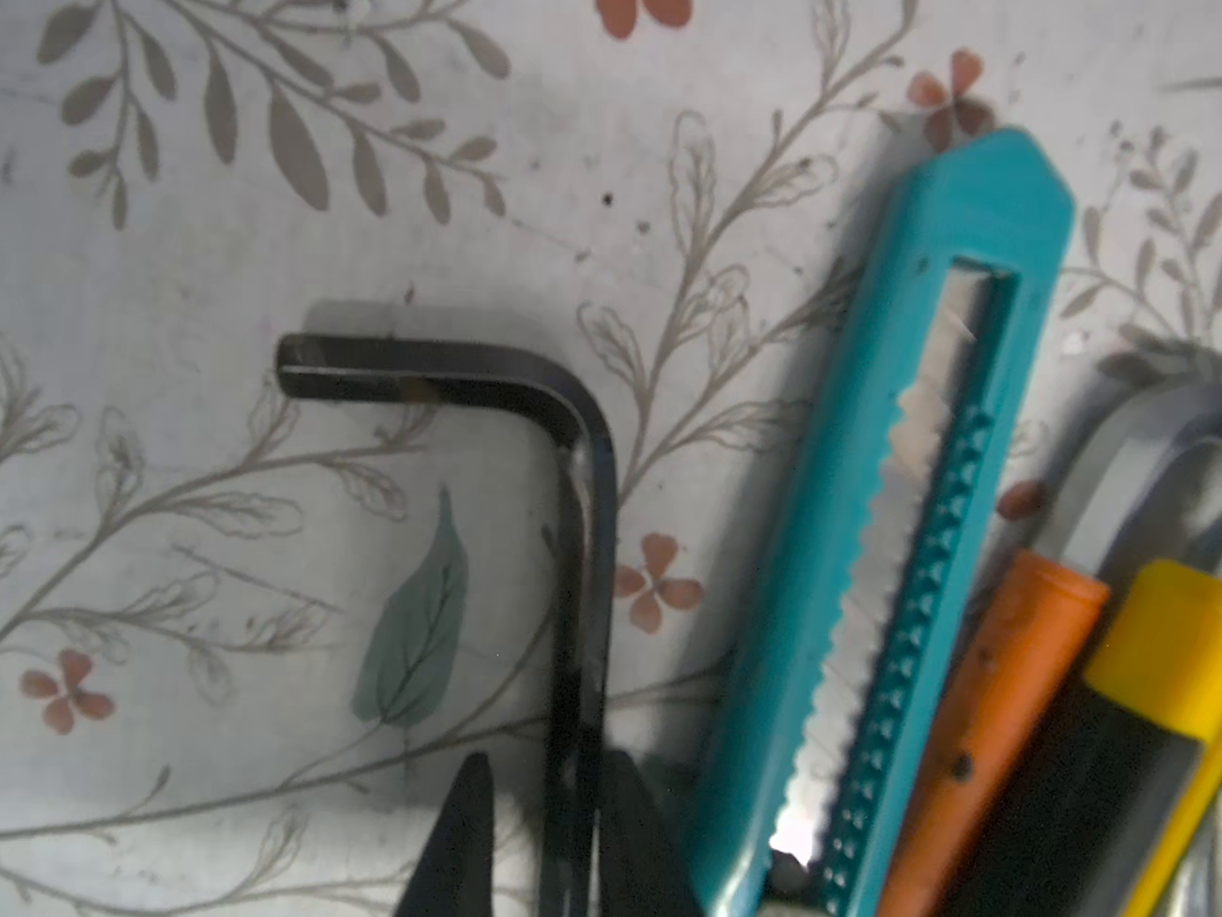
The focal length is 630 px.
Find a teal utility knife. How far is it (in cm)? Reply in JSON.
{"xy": [940, 436], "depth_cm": 9.1}
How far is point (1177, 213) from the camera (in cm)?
9.2
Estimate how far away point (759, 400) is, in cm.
9.3
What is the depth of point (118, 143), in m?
0.08
